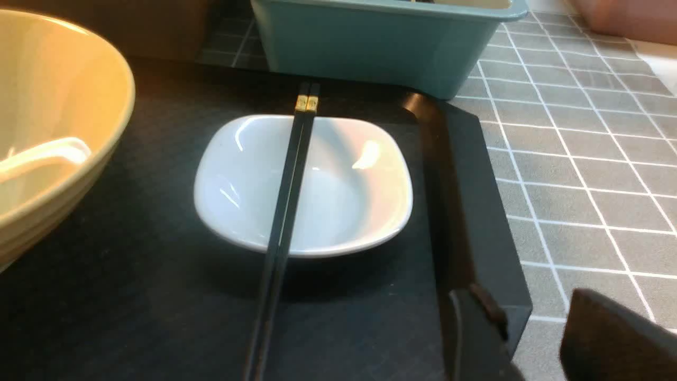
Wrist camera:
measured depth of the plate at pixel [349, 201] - 307 mm
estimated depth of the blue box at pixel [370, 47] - 367 mm
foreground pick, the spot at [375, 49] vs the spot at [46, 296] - the spot at [46, 296]
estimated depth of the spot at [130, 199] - 302 mm
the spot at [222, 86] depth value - 397 mm
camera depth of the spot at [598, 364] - 94 mm
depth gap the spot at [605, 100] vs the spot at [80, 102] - 187 mm
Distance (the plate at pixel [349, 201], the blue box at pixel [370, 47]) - 132 mm
